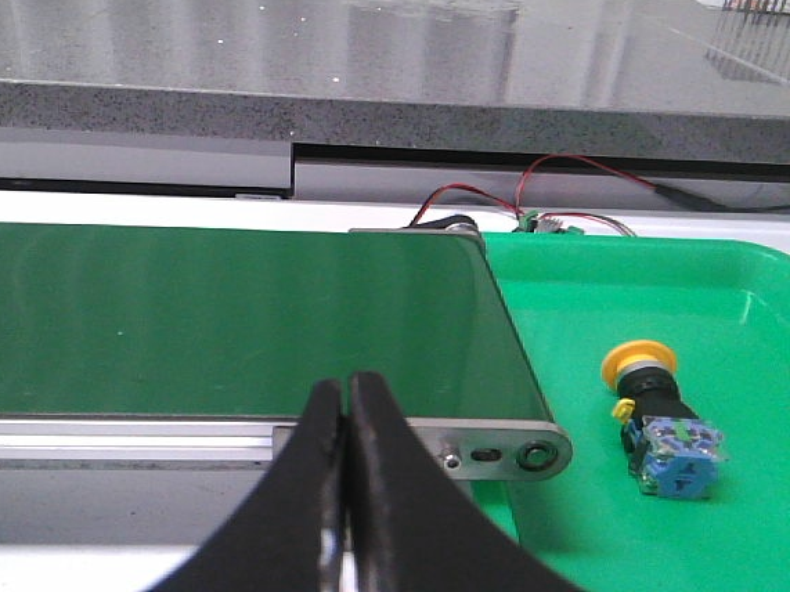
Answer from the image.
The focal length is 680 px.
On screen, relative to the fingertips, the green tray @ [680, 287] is higher.
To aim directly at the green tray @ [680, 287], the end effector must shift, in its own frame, down.
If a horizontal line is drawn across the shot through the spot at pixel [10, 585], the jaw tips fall above it.
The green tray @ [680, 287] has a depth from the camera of 47.1 centimeters.
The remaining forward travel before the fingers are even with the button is 17.7 centimeters.
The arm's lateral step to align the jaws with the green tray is 22.6 centimeters right.
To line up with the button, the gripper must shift right.
